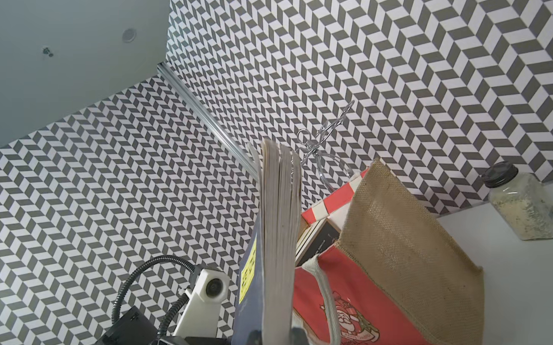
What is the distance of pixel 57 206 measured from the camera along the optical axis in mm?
682

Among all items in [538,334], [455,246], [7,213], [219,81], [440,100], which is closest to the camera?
[538,334]

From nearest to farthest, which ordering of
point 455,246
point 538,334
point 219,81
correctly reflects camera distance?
point 538,334 < point 455,246 < point 219,81

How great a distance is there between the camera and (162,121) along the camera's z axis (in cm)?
91.9

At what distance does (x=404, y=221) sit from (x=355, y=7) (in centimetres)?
39.7

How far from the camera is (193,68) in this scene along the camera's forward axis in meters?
0.936

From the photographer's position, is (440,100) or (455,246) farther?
(440,100)

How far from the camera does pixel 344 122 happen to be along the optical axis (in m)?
0.673

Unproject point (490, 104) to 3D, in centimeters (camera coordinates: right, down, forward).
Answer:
(37.5, -11.0, 49.0)

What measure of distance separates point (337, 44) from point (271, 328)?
1.985 ft

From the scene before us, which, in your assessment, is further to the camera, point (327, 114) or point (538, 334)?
point (327, 114)

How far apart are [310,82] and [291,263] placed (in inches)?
24.92

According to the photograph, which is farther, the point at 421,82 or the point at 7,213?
the point at 7,213

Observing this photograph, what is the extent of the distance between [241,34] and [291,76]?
0.181m

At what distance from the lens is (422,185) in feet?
2.109

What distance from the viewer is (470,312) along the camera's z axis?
1.139 feet

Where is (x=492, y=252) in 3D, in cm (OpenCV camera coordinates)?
(34.4, 12.1, 42.9)

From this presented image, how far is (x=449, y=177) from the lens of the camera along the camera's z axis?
0.597 m

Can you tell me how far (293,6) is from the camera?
0.597 m

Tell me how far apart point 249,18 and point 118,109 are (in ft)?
1.734

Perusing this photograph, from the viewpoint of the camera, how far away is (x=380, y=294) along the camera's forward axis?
0.303 m

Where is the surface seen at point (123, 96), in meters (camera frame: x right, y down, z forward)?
(-0.537, -0.246, 0.883)

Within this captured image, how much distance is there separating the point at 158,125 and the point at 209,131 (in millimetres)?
188
